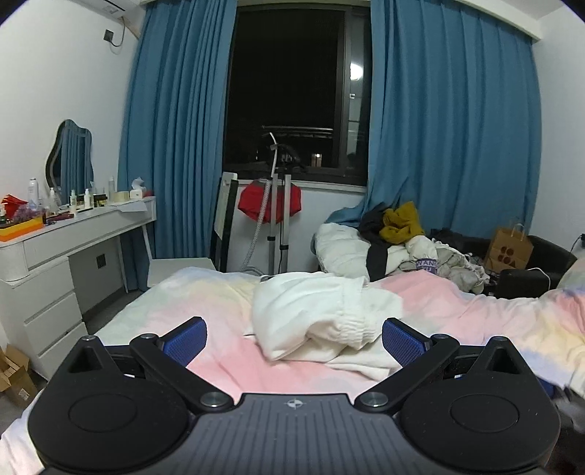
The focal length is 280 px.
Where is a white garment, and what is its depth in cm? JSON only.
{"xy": [320, 317], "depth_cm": 47.3}
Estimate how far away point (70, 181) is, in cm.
129.0
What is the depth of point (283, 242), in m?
1.59
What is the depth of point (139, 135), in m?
1.76
